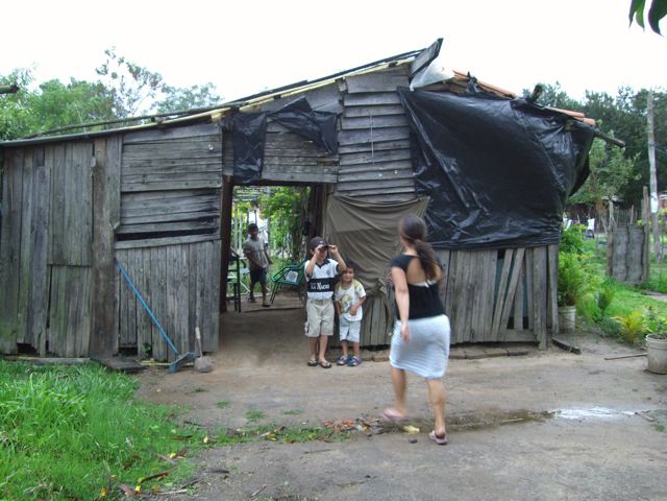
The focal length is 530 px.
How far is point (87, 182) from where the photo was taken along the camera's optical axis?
22.4 feet

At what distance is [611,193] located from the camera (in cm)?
2494

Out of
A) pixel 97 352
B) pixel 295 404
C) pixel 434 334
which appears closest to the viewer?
pixel 434 334

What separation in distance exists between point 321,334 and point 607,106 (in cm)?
3344

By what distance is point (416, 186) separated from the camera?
7570 mm

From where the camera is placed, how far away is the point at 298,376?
670cm

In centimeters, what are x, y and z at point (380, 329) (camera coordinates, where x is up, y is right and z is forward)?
(-114, 69, 763)

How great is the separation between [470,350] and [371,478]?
4.49 m

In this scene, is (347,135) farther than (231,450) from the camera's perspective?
Yes

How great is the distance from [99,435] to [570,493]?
11.2ft

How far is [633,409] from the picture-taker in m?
5.51

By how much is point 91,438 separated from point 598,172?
26.4m

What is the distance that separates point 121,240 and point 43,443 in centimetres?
359

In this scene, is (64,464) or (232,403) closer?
(64,464)

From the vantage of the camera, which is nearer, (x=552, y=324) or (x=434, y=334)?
(x=434, y=334)

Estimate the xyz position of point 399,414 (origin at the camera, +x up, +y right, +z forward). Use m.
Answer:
(-1.39, 0.56, 4.49)

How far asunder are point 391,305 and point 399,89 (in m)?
3.07

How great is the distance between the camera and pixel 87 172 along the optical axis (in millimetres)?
6836

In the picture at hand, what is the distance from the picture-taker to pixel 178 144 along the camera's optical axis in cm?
700

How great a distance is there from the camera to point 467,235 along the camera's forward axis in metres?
7.64

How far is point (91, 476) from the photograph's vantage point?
3.58 meters

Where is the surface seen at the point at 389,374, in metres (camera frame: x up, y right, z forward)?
(-1.58, 0.71, 6.75)

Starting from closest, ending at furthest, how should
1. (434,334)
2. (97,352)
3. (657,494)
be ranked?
(657,494) < (434,334) < (97,352)
